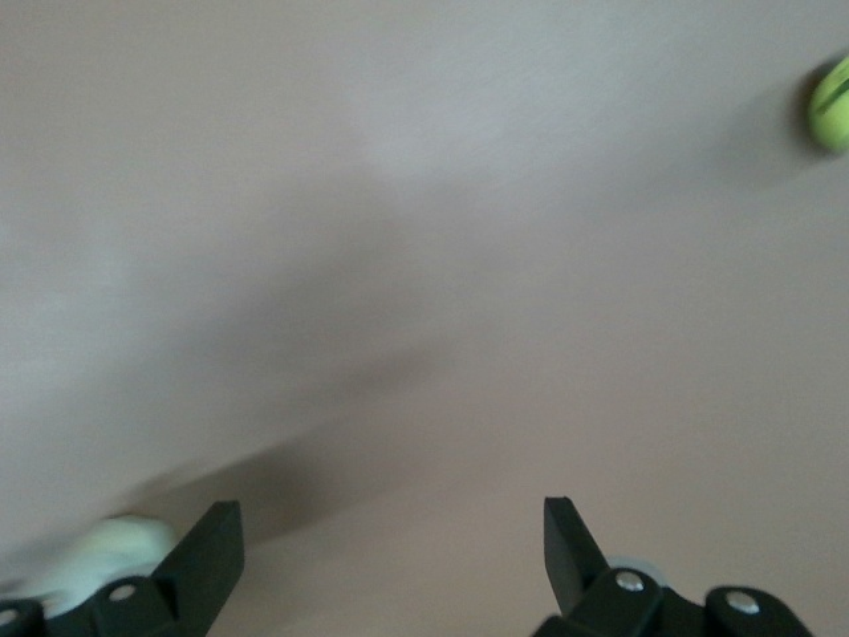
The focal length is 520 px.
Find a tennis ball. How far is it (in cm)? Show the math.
Position in the image: (827, 133)
Edges: (828, 73), (828, 147)
Size in pixels = 147 − 73 = 74 px
Physical size ≈ 4.8 cm
Distance from the camera = focal length × physical size ÷ size in pixels = 520 × 4.8 ÷ 74 = 33.7 cm
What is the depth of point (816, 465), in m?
0.448
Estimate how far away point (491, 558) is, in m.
0.467
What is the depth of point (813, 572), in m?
0.481
